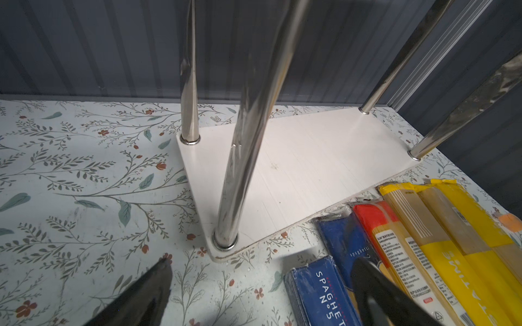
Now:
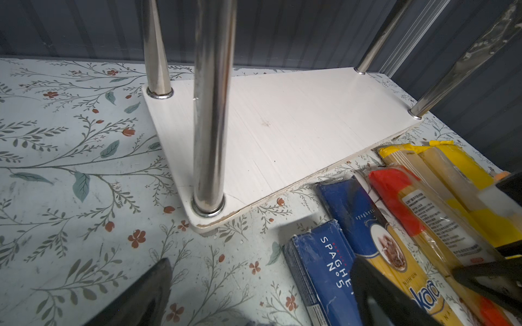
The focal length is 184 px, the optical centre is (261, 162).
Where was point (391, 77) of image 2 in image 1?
[398, 111]
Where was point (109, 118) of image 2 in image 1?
[147, 153]
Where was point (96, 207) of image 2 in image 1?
[135, 232]
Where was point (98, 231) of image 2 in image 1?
[137, 252]
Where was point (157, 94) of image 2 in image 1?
[187, 141]
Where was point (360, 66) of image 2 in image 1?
[365, 107]
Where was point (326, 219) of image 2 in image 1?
[324, 253]
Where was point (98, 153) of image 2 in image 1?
[137, 185]
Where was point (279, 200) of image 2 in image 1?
[283, 233]
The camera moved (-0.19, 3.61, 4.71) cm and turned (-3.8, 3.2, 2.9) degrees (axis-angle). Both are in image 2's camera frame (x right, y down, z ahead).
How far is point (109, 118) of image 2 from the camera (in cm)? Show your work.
Match in image 1: (147, 153)
Lens distortion: small
With the camera's turn undone = (147, 153) rotated by (3.8, -3.2, -2.9) degrees = (131, 146)
Disparity in y = 146 − 118 = 28 px
Pixels from centre = 146 − 162 = -16 px
Depth = (focal length × move down − pixels from centre × move ahead) / disparity = (184 × 3.61 − (-16) × 4.71) / 28 = (664.24 − (-75.36)) / 28 = 739.6 / 28 = 26.4 cm
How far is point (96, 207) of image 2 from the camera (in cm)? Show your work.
Match in image 1: (135, 232)
Lens distortion: small
With the camera's turn undone = (135, 232) rotated by (3.8, -3.2, -2.9) degrees = (126, 227)
Disparity in x = 126 − 96 = 30 px
Pixels from centre = 126 − 261 = -135 px
Depth = (focal length × move right − pixels from centre × move ahead) / disparity = (184 × (-0.19) − (-135) × 4.71) / 30 = (-34.96 − (-635.85)) / 30 = 600.89 / 30 = 20.0 cm
